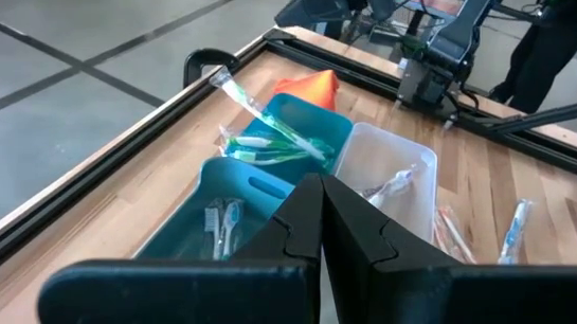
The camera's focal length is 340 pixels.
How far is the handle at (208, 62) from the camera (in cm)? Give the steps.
Physical size ≈ 9.4 cm
Opposite edges: (184, 71), (232, 54)
Size in the image = sqrt((232 - 184)^2 + (71 - 54)^2) = 51 px
Depth = focal length * physical size / size in the image = 340 * 9.4 / 51 = 62.7 cm
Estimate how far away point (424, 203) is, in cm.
45.2
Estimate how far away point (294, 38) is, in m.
0.799
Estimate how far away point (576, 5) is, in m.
1.394
